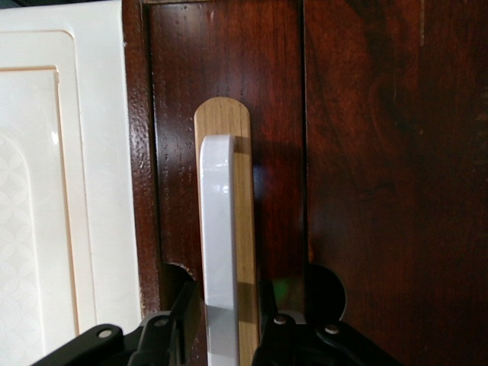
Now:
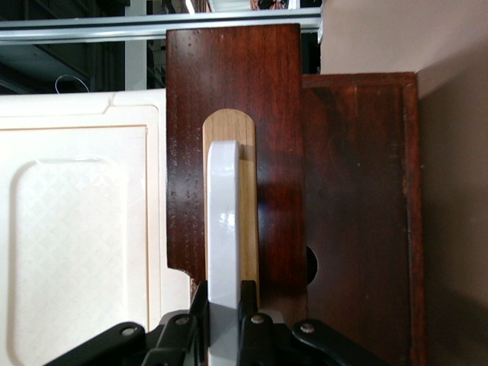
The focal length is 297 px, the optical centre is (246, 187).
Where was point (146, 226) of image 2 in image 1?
[67, 237]
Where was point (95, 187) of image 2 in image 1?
out of view
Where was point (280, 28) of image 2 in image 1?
moved
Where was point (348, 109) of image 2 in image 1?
[408, 31]
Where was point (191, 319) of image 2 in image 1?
on the gripper
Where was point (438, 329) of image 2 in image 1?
out of view
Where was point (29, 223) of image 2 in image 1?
out of view
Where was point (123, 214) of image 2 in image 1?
[29, 218]
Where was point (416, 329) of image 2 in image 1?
out of view
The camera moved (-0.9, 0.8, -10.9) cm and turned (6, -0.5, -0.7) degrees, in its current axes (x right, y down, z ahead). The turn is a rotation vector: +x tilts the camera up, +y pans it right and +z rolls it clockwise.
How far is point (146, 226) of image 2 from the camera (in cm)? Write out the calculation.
Match in image 1: (67, 237)
Lens distortion: small
Without the rotation = (67, 237) rotated by (-6, 0.5, 0.7) degrees = (66, 267)
Parallax in x = 66 - 146 = -80 px
Pixels from centre = 66 - 246 = -180 px
Depth = (focal length * move right - pixels from centre * move ahead) / parallax = (297 * (-0.9) - (-180) * (-10.9)) / (-80) = (-267.3 - 1962) / (-80) = -2229.3 / (-80) = 27.9 cm
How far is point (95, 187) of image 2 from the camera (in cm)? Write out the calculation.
Match in image 1: out of view, so can't triangulate
Estimated depth: about 28.2 cm
